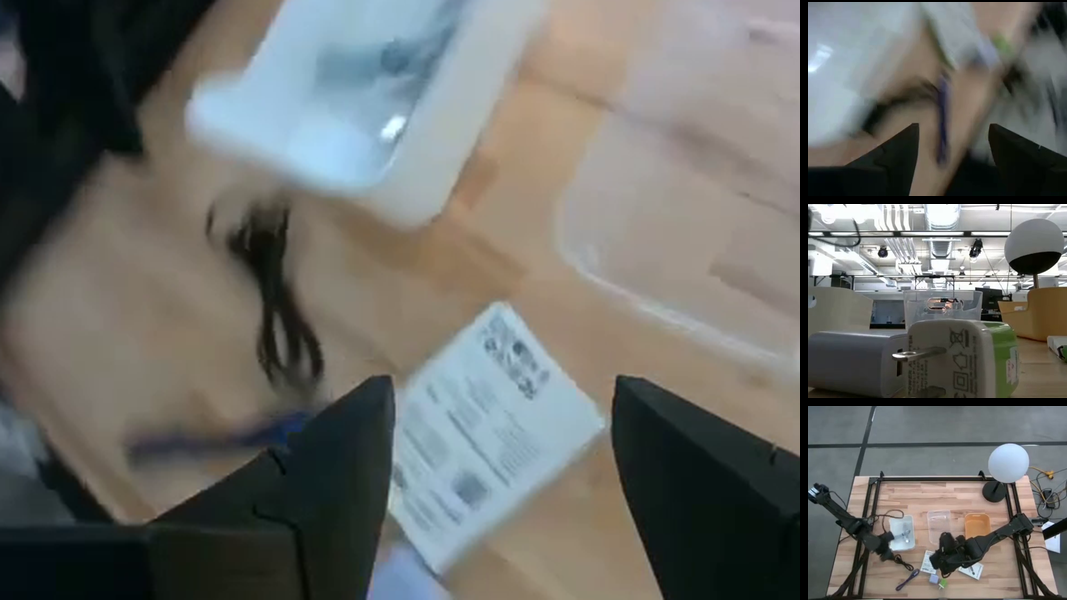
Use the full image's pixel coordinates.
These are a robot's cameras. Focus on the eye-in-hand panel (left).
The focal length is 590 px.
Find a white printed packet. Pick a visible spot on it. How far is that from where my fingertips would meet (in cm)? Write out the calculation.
Where the fingertips would meet: pixel (516, 410), depth ≈ 10.9 cm
White printed packet: pixel (486, 432), depth ≈ 28.9 cm
Ahead = object depth - fingertip depth = 28.9 - 10.9 = 18.0 cm
Right of the fingertips ≈ 0.3 cm
Down from the fingertips ≈ 4.1 cm
Straight-line distance = √(ahead² + right² + down²) = √(18.0² + 0.3² + 4.1²) = 18.5 cm
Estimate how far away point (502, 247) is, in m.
0.334
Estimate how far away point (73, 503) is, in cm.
39.3
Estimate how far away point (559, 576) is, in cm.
28.8
